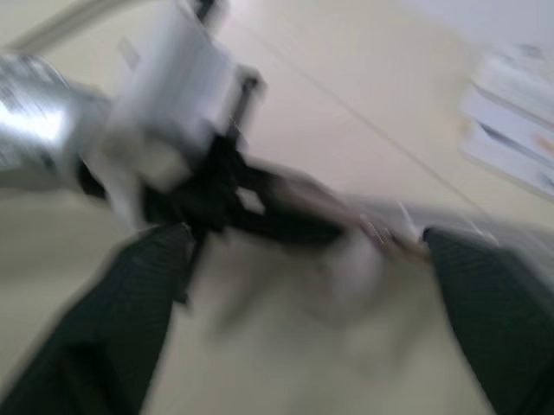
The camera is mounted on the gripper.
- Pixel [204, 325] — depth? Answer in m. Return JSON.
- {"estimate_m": 0.19}
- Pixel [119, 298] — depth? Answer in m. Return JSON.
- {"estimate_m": 0.06}
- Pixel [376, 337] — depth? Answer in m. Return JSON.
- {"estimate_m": 0.20}
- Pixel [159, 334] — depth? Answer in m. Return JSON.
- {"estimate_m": 0.08}
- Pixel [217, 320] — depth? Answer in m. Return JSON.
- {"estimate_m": 0.19}
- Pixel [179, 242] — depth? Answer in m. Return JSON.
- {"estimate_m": 0.09}
